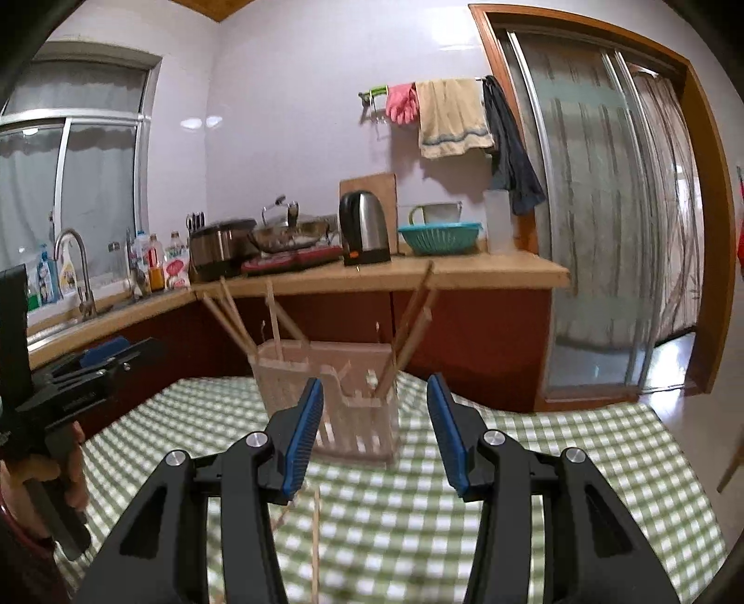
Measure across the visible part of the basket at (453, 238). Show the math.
Actual size ≈ 23.9 cm
Edge pixels: (405, 241), (477, 237)
Size in pixels = sqrt((477 - 405)^2 + (241 - 237)^2) = 72 px
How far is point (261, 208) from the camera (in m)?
1.351
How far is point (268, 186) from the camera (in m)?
1.306
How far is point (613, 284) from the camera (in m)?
1.096
